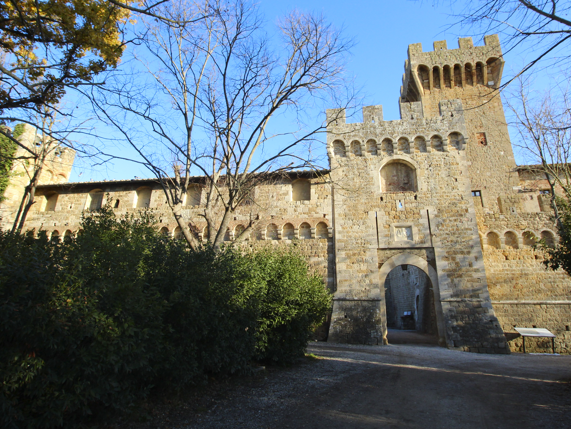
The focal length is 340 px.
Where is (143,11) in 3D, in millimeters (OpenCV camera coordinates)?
(-1803, -2558, 4262)

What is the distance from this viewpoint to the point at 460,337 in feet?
38.0

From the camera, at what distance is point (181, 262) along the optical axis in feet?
17.4

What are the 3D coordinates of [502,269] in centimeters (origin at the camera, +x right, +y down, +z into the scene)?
(863, 219, 1379)

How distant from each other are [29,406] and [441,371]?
7.30 m

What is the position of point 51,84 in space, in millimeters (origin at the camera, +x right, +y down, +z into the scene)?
(-3324, -1840, 4753)

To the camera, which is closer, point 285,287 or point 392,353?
point 285,287

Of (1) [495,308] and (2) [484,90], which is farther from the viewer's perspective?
(2) [484,90]

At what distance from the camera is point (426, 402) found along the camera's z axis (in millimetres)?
5143

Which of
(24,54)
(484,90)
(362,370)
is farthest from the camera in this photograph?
(484,90)

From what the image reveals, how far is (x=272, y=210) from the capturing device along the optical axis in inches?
579

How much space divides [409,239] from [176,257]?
10.2 metres

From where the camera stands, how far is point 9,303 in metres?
3.03

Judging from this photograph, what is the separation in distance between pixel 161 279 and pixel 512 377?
273 inches

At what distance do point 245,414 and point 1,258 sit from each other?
3414 mm

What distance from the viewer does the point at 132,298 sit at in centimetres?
392

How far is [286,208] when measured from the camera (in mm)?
14592

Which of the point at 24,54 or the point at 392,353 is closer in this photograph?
the point at 24,54

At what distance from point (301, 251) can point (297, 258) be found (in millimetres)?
4562

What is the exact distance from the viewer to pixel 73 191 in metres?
16.9

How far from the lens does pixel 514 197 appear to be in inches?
574

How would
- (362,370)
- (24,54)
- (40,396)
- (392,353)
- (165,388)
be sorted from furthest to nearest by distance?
(392,353), (362,370), (24,54), (165,388), (40,396)

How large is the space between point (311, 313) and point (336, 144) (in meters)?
8.72
